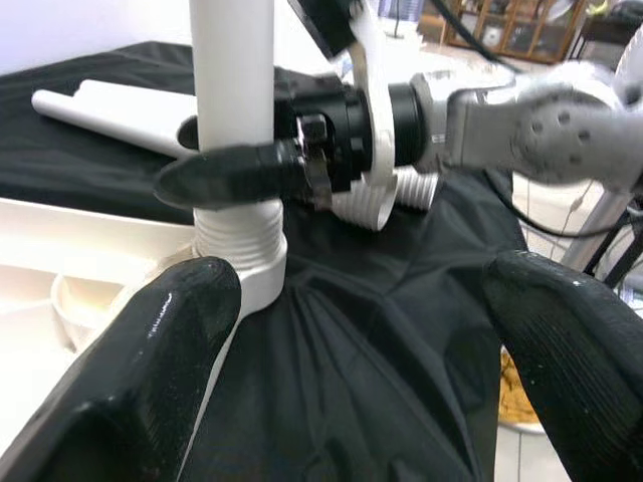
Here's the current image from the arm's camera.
If I drew a straight line from point (359, 41) to point (310, 447), how long would it be?
1. 11 in
2. 8 in
3. 17 in
4. 25 in
-> 2. 8 in
Distance of point (417, 166) from the lens?
1. 14 in
2. 6 in
3. 22 in
4. 9 in
-> 4. 9 in
distance camera point (314, 101)
1. 8 in
2. 11 in
3. 22 in
4. 16 in
-> 1. 8 in
How far into the scene is point (243, 427), counting from the camera?
1. 7 in
2. 15 in
-> 1. 7 in
